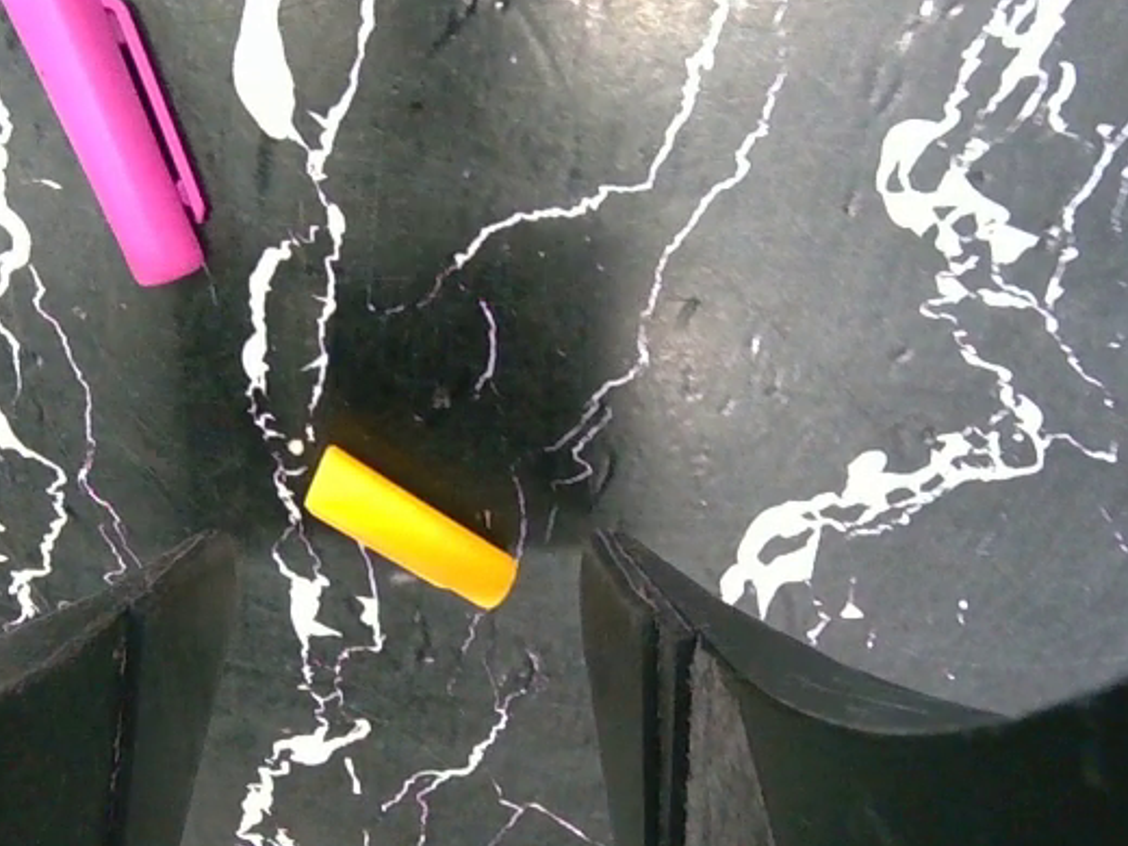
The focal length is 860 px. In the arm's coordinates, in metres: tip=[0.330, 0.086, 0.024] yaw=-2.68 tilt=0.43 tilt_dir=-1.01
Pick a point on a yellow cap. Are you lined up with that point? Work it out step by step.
Yellow cap: at (361, 504)
Where the gripper would land: (407, 535)
Gap right in the picture ≈ -0.008 m
Gap up in the picture ≈ 0.007 m
Picture right, in the arm's axes = (cos(yaw), sin(yaw)) = (cos(-2.68), sin(-2.68)) = (-0.895, -0.445)
Picture up, in the arm's axes = (-sin(yaw), cos(yaw)) = (0.445, -0.895)
Move = gap right × picture right + gap up × picture up = -0.008 × (-0.895, -0.445) + 0.007 × (0.445, -0.895) = (0.010, -0.003) m
Target = tip + move = (0.330, 0.086) + (0.010, -0.003) = (0.340, 0.083) m
Distance to move = √(0.010² + (-0.003)²) = 0.010 m
Lined up (within 0.02 m)? 0.010 < 0.02, so yes
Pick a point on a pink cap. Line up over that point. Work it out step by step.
Pink cap: at (83, 40)
Where the gripper would land: (407, 535)
Gap right in the picture ≈ -0.042 m
Gap up in the picture ≈ 0.079 m
Picture right, in the arm's axes = (cos(yaw), sin(yaw)) = (cos(-2.68), sin(-2.68)) = (-0.895, -0.445)
Picture up, in the arm's axes = (-sin(yaw), cos(yaw)) = (0.445, -0.895)
Move = gap right × picture right + gap up × picture up = -0.042 × (-0.895, -0.445) + 0.079 × (0.445, -0.895) = (0.073, -0.052) m
Target = tip + move = (0.330, 0.086) + (0.073, -0.052) = (0.403, 0.034) m
Distance to move = √(0.073² + (-0.052)²) = 0.090 m
Lined up already (within 0.02 m)? 0.090 ≥ 0.02, so no
